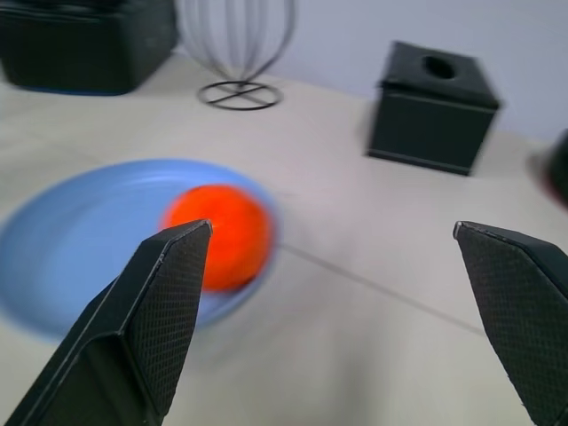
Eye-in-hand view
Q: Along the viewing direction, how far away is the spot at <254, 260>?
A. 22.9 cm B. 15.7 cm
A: A
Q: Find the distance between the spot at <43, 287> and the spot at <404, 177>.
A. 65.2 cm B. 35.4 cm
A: B
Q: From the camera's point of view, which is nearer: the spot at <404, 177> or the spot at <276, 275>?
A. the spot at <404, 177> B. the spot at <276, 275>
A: B
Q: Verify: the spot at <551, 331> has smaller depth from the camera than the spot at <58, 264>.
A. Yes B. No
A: A
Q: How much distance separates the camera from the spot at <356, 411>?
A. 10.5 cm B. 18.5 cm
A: B
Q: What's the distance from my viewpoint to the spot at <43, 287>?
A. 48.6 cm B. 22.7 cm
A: B
